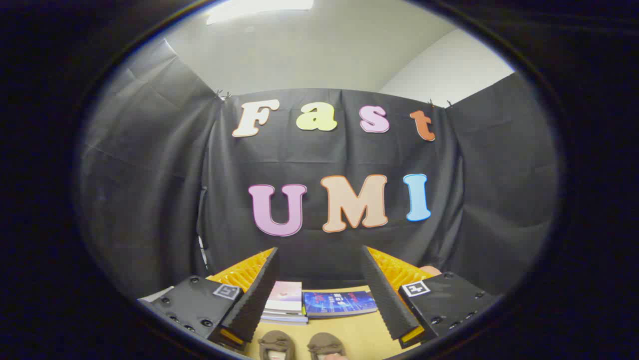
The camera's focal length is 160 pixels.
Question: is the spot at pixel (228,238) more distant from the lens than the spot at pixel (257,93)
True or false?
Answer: False.

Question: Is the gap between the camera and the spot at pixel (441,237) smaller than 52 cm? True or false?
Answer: False.

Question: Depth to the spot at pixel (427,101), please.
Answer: 112.2 cm.

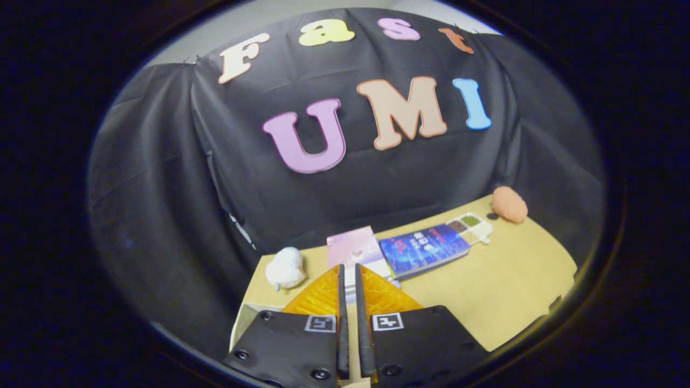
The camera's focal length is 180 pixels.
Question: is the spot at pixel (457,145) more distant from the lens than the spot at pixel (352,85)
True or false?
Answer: True.

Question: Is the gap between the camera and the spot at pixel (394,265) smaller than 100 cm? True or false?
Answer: True.

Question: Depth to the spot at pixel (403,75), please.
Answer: 52.4 cm.

